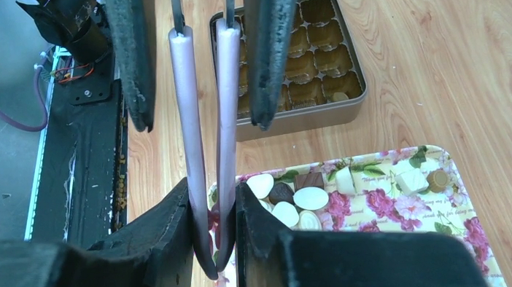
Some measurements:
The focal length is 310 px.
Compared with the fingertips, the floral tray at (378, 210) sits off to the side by 182 mm to the right.
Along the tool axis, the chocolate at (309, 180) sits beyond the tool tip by 134 mm.
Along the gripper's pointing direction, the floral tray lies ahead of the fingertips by 98 mm.
